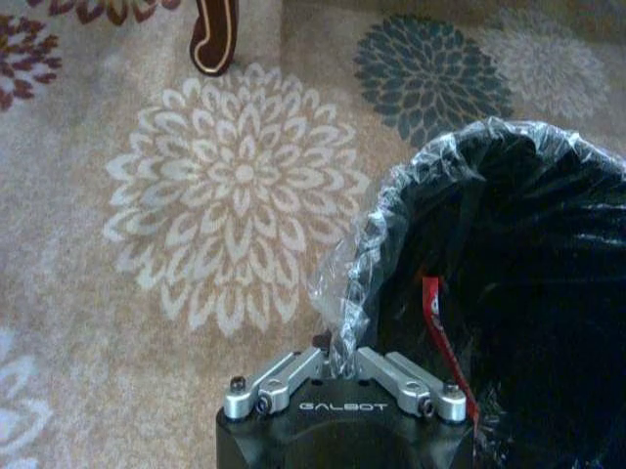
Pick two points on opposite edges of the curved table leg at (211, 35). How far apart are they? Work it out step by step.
True span ≈ 8.2 cm
Edges: (192, 33), (235, 39)
Span in pixels = √((235 - 192)² + (39 - 33)²) = 43 px
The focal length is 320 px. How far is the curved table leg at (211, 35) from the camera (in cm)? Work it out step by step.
Distance from the camera = focal length × true span / span in pixels = 320 × 8.2 / 43 = 61.0 cm
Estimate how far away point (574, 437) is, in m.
0.226
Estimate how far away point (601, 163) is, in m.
0.188
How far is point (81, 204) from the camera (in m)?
0.494
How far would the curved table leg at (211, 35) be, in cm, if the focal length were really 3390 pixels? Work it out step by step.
Distance from the camera = focal length × true span / span in pixels = 3390 × 8.2 / 43 = 646.5 cm
